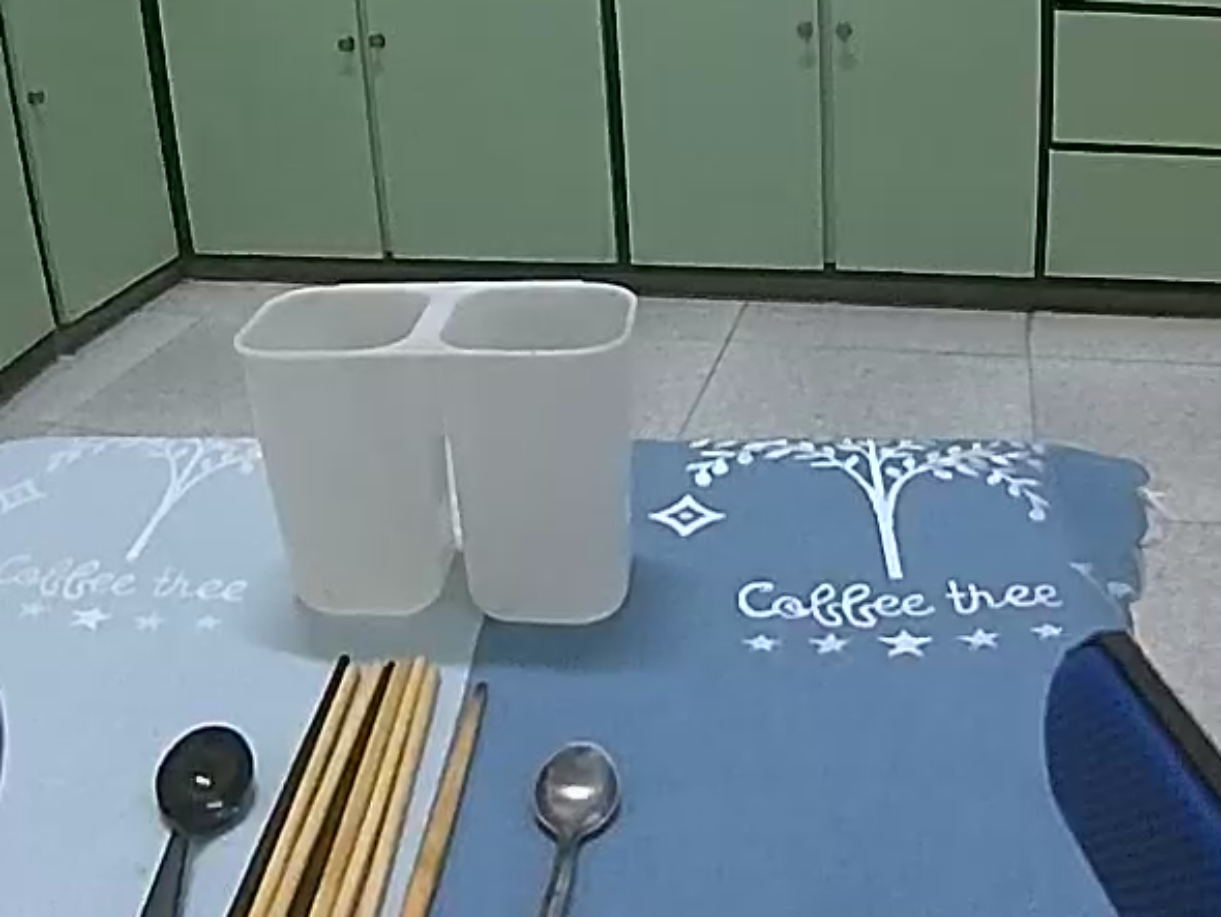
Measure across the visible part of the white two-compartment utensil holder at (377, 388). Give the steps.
Physical span ≈ 14.1 cm
Edges: (264, 447), (628, 453)
Apparent span = sqrt((628 - 264)^2 + (453 - 447)^2) = 364 px
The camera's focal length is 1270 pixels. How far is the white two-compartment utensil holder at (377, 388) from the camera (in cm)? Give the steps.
Distance = focal length * physical span / apparent span = 1270 * 14.1 / 364 = 49.2 cm
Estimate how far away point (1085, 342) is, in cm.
189.5
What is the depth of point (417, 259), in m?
2.403
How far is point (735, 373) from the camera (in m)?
1.930
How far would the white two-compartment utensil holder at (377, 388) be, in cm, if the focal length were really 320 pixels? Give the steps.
Distance = focal length * physical span / apparent span = 320 * 14.1 / 364 = 12.4 cm
